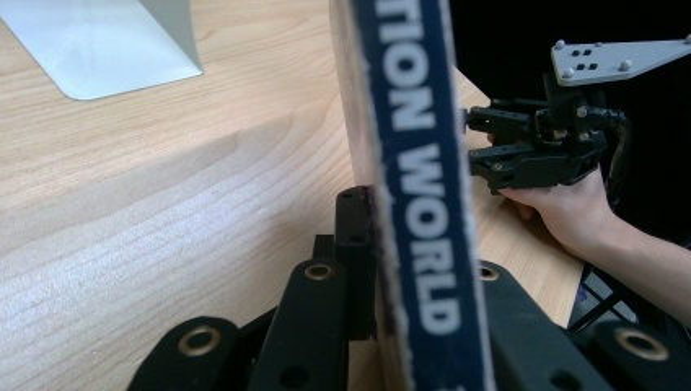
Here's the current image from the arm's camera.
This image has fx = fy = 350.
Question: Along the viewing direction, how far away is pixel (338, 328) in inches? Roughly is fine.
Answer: About 2 inches.

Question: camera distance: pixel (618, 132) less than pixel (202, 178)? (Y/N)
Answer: N.

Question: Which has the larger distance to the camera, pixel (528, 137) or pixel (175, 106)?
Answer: Pixel (528, 137).

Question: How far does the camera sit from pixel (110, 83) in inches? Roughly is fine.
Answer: About 8 inches.

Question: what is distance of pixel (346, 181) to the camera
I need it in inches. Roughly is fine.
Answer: About 10 inches.

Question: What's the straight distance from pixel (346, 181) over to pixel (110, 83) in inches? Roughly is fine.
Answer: About 6 inches.

